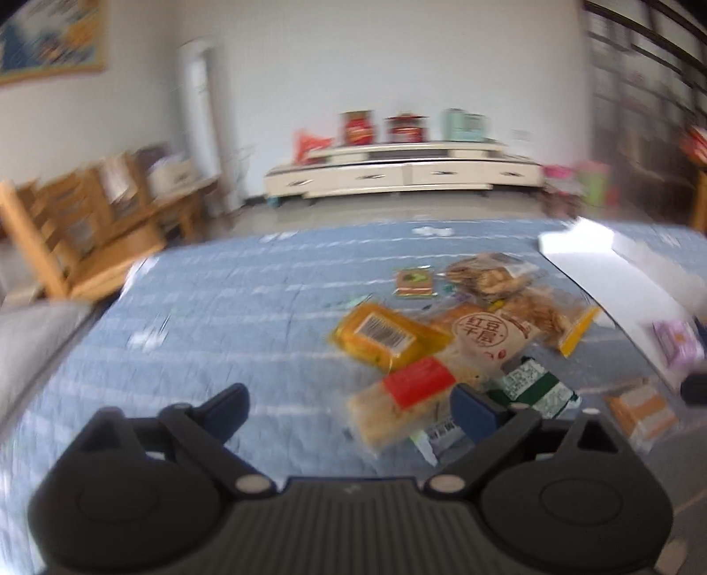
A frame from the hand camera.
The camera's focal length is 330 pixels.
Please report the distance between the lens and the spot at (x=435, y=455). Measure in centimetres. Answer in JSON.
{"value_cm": 18.9}
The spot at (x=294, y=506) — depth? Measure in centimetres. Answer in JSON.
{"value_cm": 5.3}
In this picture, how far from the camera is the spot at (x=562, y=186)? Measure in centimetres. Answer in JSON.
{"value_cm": 176.5}
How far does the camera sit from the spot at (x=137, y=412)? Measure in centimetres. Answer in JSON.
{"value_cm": 24.9}
